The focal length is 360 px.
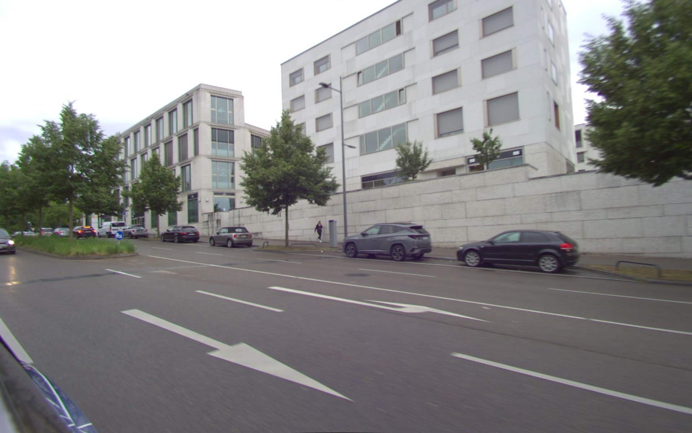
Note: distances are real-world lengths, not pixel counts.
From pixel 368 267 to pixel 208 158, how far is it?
3499 cm

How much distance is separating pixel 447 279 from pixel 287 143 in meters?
15.5

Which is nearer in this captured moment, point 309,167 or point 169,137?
point 309,167

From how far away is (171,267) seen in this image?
12.9 m

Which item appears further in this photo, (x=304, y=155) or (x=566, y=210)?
(x=304, y=155)

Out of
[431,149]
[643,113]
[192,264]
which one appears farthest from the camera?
[431,149]

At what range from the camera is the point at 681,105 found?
9532 mm

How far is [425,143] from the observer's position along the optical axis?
28.6 m

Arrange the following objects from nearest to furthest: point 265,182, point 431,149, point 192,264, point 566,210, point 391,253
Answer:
point 192,264, point 391,253, point 566,210, point 265,182, point 431,149

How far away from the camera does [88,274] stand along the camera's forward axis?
36.6 ft

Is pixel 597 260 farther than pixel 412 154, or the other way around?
pixel 412 154

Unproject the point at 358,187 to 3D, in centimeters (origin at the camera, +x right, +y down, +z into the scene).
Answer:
(162, -249, 3302)

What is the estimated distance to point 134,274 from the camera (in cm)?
1090

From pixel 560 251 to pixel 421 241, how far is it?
17.3 feet

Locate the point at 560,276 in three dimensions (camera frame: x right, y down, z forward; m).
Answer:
(7.05, 1.90, 11.53)

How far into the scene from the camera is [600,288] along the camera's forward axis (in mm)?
9141

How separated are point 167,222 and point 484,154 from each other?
41.9m

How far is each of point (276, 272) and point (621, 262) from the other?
1319 centimetres

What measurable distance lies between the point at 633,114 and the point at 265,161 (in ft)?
58.1

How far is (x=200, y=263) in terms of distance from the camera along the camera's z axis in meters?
14.7

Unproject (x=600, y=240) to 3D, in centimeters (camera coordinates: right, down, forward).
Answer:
(1233, 118, 1702)

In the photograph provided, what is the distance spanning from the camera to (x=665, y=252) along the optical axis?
1553cm

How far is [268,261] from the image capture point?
635 inches
